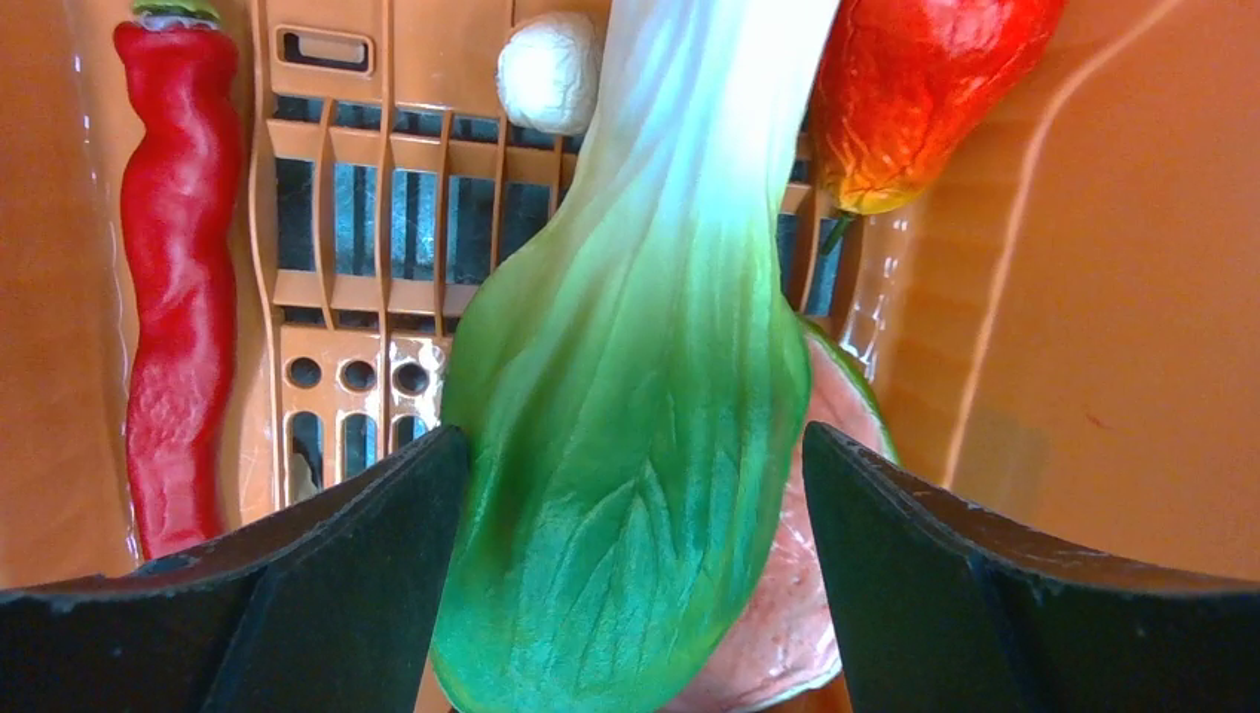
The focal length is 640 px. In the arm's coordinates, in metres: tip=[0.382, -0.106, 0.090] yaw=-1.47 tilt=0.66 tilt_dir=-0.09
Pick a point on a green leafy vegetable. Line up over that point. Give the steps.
Green leafy vegetable: at (627, 394)
Where the gripper would land: (631, 438)
Gap right in the image ~ -0.003 m
Gap up in the image ~ 0.014 m
Image right, in the arm's axes = (cos(yaw), sin(yaw)) = (cos(-1.47), sin(-1.47)) = (0.101, -0.995)
Image up, in the arm's axes = (-sin(yaw), cos(yaw)) = (0.995, 0.101)
Move = gap right * image right + gap up * image up = -0.003 * (0.101, -0.995) + 0.014 * (0.995, 0.101) = (0.014, 0.004) m
New position = tip + move = (0.382, -0.106) + (0.014, 0.004) = (0.396, -0.102) m
Length of the move = sqrt(0.014**2 + 0.004**2) = 0.015 m
Lined up already (within 0.02 m)? 0.015 < 0.02, so yes
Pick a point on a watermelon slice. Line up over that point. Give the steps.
Watermelon slice: at (776, 657)
Where the gripper would land: (631, 438)
Gap right in the image ~ 0.049 m
Gap up in the image ~ -0.086 m
Image right, in the arm's axes = (cos(yaw), sin(yaw)) = (cos(-1.47), sin(-1.47)) = (0.101, -0.995)
Image up, in the arm's axes = (-sin(yaw), cos(yaw)) = (0.995, 0.101)
Move = gap right * image right + gap up * image up = 0.049 * (0.101, -0.995) + (-0.086) * (0.995, 0.101) = (-0.081, -0.057) m
New position = tip + move = (0.382, -0.106) + (-0.081, -0.057) = (0.301, -0.163) m
Length of the move = sqrt((-0.081)**2 + (-0.057)**2) = 0.099 m
Lined up already (within 0.02 m)? 0.099 >= 0.02, so no
